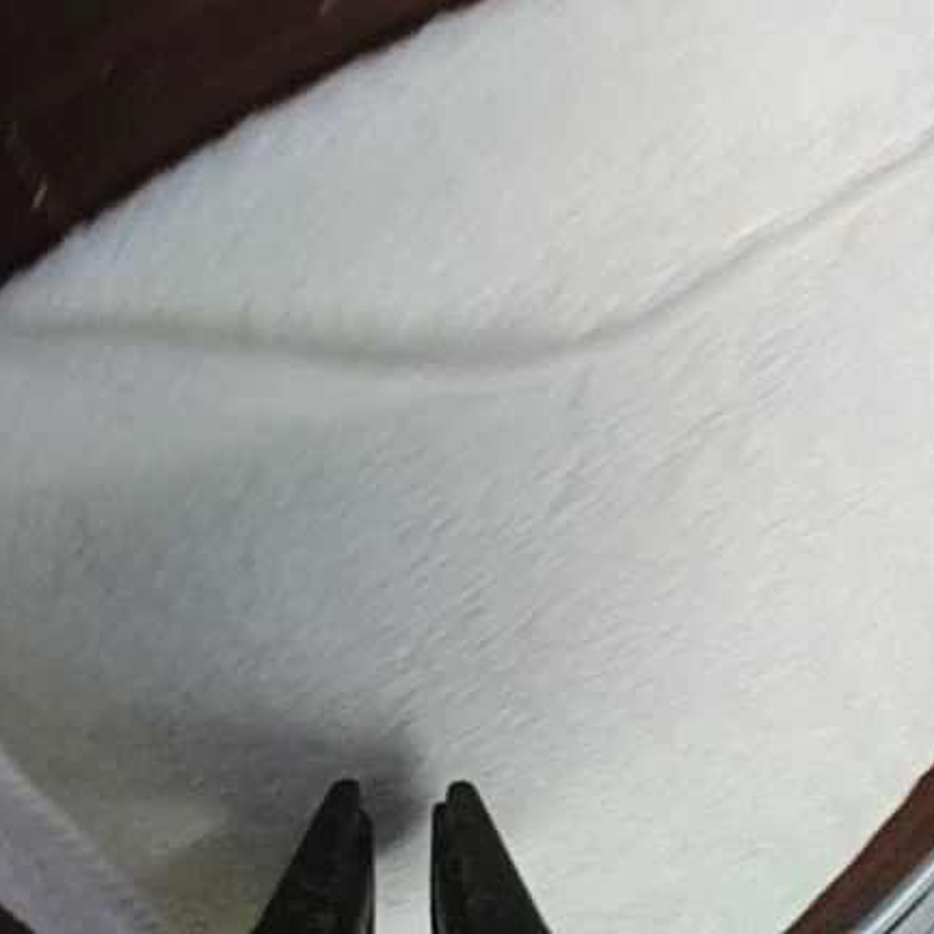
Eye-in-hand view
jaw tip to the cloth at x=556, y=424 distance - 2.4 inches.
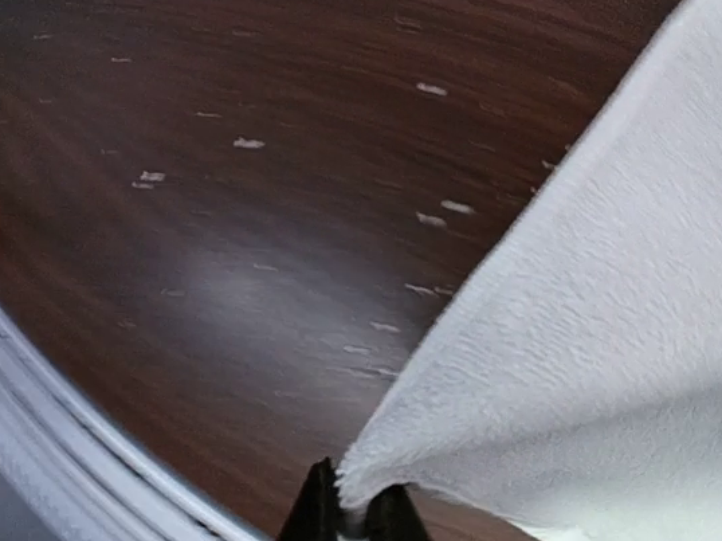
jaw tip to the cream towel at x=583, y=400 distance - 3.5 inches.
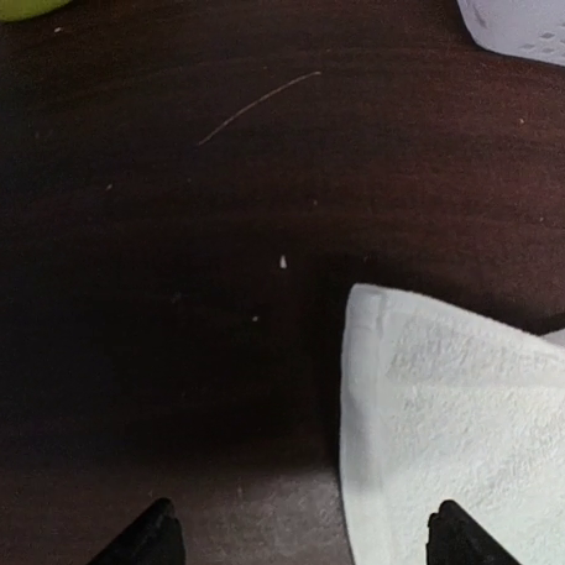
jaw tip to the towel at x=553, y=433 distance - 4.5 inches.
